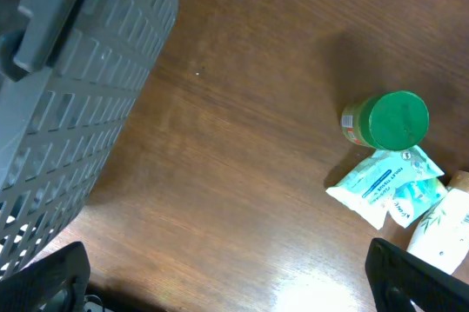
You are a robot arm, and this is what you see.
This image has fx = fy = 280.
Aiming the tool tip at the grey slotted basket seen at x=59, y=112 without moving forward requires 110 mm left and 18 mm up.
The approach-axis offset between the TCP and the grey slotted basket seen at x=59, y=112 is 104 mm.
